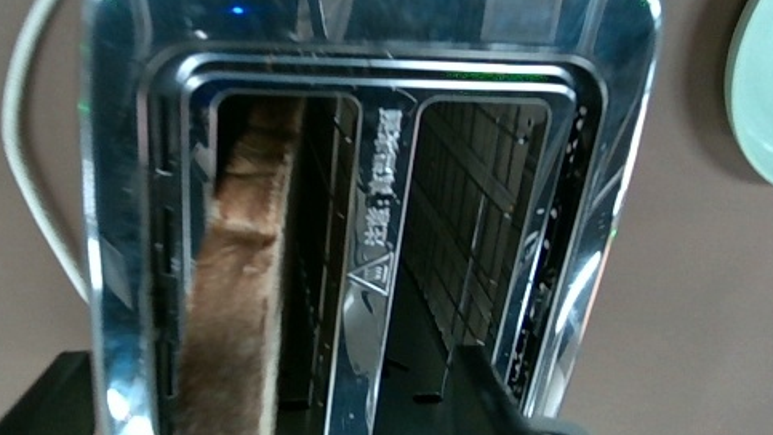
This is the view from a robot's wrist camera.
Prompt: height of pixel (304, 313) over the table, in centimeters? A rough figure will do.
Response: 16cm

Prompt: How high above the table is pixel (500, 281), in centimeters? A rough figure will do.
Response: 17cm

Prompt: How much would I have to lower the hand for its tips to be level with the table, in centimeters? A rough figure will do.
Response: 20cm

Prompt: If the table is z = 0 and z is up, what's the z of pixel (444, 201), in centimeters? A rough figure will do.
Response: 15cm

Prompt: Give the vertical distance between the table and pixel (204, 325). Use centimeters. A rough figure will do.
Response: 21cm

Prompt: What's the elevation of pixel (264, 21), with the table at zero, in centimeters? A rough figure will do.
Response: 18cm

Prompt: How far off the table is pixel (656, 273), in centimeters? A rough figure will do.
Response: 0cm

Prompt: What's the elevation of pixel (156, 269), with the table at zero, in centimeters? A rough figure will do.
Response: 18cm

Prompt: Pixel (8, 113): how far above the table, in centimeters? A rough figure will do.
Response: 0cm

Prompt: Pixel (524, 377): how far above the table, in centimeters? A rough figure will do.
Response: 18cm

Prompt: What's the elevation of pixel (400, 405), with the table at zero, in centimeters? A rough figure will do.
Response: 16cm

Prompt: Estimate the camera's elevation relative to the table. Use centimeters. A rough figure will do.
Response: 33cm

